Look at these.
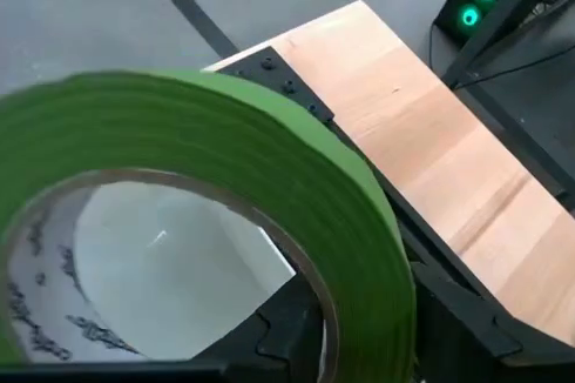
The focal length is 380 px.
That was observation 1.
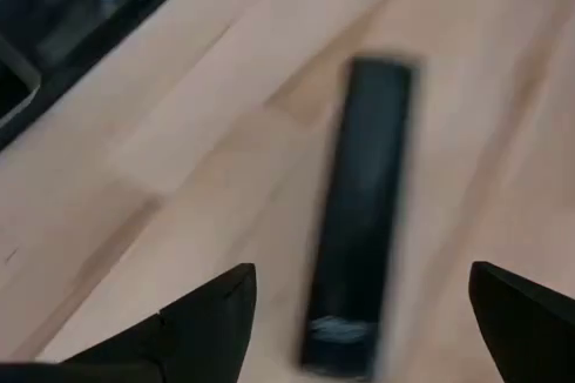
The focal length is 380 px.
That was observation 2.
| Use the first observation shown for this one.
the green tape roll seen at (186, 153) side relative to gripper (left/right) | Left |
